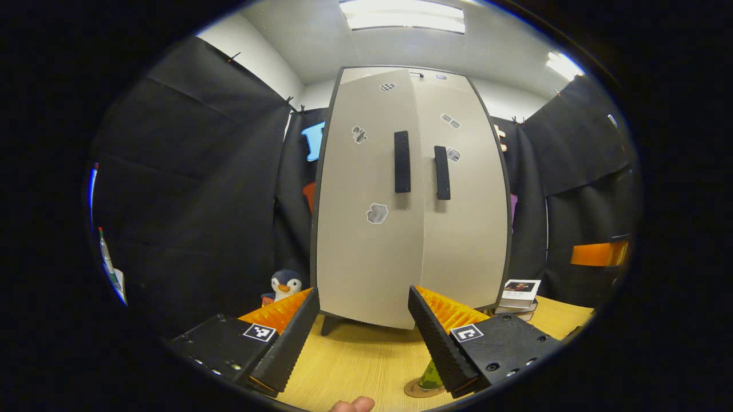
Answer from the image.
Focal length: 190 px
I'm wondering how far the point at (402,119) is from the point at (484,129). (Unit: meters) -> 0.247 m
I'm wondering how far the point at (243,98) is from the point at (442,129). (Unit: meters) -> 0.983 m
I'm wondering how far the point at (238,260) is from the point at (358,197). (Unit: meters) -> 0.682 m
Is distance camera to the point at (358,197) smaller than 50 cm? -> yep
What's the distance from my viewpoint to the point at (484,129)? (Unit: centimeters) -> 38.4 cm
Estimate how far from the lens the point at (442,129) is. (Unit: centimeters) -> 39.4 cm
